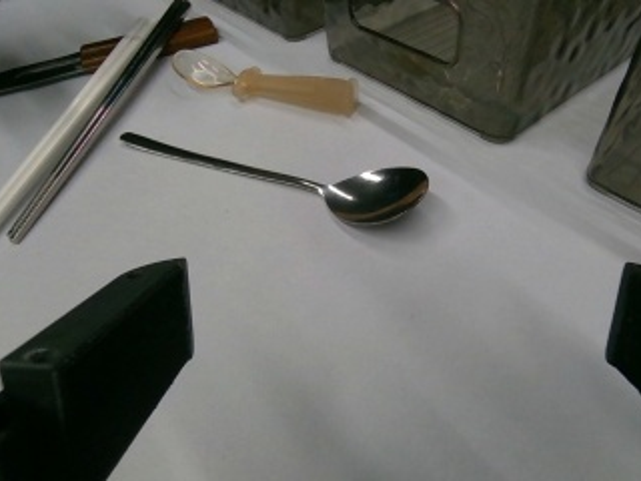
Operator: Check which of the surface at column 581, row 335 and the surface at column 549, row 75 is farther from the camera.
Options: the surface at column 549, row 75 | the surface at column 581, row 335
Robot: the surface at column 549, row 75
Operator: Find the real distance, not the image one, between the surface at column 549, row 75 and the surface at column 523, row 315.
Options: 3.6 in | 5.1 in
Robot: 5.1 in
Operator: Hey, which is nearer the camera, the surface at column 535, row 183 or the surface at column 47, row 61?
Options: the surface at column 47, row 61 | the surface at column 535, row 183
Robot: the surface at column 535, row 183
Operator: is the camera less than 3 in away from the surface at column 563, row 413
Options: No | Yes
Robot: No
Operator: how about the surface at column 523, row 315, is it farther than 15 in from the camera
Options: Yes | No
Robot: No
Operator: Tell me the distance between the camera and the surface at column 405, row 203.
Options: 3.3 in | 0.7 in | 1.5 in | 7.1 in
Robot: 7.1 in
